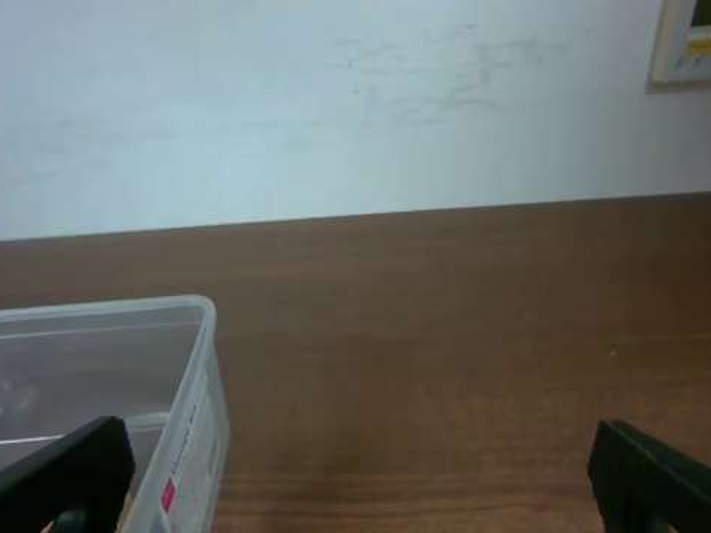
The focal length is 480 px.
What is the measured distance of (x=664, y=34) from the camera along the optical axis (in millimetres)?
528

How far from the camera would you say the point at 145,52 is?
536 millimetres

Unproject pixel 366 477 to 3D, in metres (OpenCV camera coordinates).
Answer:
(0.007, 0.126, 0.286)

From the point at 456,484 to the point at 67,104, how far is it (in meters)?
0.584

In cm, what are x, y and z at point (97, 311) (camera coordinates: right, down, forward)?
(-15.2, 2.7, 28.2)

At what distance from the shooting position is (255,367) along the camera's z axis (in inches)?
14.97

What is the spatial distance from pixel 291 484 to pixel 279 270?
0.269 m

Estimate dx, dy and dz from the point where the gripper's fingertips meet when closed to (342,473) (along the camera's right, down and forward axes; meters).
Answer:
(-0.007, 0.090, 0.194)

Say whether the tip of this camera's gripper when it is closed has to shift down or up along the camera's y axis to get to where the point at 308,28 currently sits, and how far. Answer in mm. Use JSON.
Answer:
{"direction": "up", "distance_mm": 296}

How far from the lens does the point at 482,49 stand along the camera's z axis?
53.9 cm

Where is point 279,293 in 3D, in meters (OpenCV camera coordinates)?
(-0.075, 0.027, 0.475)

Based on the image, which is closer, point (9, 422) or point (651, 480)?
point (651, 480)

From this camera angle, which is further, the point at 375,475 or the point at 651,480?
the point at 375,475

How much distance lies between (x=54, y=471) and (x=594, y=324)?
404mm

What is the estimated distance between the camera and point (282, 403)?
34.4 centimetres

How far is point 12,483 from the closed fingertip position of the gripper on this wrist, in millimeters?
56

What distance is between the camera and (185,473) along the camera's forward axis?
21.2 cm

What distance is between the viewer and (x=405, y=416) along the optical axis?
32.4 centimetres

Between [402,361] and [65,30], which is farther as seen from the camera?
[65,30]

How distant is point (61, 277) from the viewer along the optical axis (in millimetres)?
539

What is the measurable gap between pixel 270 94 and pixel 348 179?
0.455 feet

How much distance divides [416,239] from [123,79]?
1.264ft

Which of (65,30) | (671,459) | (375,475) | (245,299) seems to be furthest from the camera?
(65,30)

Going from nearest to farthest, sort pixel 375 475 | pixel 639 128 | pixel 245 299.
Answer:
pixel 375 475 < pixel 245 299 < pixel 639 128

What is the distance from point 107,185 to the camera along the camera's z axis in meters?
0.611

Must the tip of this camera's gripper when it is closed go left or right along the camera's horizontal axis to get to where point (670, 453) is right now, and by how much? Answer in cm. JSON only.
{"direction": "right", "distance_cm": 5.0}

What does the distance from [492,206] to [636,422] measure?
1.204ft
